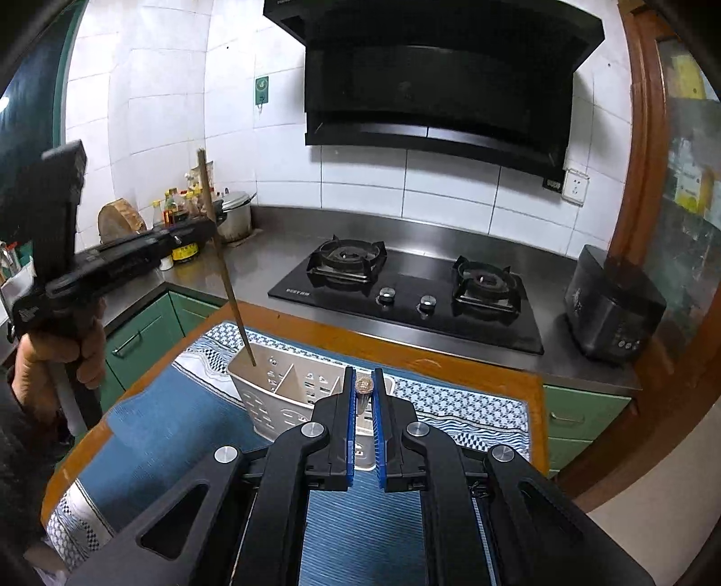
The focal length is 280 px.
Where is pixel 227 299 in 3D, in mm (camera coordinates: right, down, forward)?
(-373, -20, 724)

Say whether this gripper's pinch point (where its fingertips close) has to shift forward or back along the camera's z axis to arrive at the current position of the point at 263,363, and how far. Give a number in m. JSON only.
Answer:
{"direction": "forward", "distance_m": 0.224}

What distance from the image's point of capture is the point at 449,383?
0.471m

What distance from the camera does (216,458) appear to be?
63mm

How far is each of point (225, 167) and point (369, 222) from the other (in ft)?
2.494

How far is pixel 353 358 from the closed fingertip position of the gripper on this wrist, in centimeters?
40.9

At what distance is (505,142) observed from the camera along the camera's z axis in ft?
2.206

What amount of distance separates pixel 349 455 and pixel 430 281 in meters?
0.802

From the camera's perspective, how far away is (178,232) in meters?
0.172

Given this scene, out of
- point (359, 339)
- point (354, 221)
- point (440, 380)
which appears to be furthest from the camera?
point (354, 221)

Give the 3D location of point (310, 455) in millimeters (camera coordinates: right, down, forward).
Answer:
(-15, 44, 74)

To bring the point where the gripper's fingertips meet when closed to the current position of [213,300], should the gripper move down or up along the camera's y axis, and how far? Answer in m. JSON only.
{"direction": "up", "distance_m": 0.056}

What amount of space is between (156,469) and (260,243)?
92.5 centimetres

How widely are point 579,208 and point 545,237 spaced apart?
0.603 ft

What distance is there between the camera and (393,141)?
0.788 m

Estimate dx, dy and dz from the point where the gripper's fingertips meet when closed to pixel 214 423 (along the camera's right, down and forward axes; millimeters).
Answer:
(-237, 152, 250)

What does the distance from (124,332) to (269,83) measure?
1.085 metres

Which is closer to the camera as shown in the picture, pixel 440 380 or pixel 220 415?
pixel 220 415

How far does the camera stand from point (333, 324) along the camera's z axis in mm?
649

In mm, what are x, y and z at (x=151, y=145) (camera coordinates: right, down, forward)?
(-867, -675, 763)

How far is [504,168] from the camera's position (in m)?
0.760

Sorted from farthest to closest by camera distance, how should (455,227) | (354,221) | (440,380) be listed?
(354,221) > (455,227) > (440,380)

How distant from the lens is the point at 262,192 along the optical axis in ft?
3.630

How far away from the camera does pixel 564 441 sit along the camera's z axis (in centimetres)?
60.6

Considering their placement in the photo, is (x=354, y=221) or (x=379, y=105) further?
(x=354, y=221)

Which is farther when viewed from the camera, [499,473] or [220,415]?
[220,415]

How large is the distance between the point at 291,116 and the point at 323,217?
1.478ft
